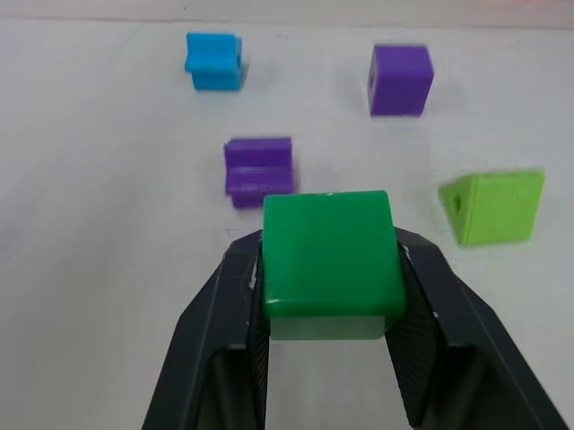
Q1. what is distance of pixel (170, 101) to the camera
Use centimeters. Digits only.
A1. 21.9

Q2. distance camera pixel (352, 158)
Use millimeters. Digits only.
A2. 181

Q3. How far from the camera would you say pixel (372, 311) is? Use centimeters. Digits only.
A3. 6.9

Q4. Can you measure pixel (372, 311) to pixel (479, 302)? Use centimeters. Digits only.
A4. 1.9

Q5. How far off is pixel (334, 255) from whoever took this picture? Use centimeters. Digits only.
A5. 7.4

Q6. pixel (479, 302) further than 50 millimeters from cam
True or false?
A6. True.

